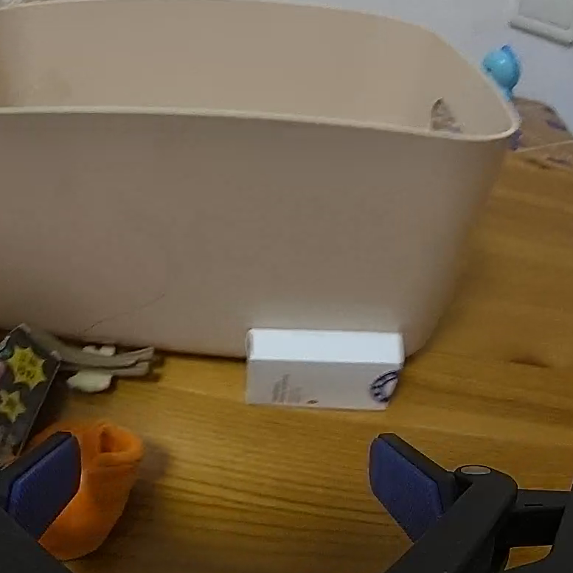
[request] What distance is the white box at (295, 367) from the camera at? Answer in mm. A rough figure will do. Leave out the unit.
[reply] 205
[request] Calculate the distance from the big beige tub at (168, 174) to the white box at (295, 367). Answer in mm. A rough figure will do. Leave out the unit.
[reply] 86
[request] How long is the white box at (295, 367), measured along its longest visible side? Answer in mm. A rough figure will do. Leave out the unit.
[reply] 58
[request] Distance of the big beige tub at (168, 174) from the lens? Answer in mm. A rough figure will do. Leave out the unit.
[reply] 166
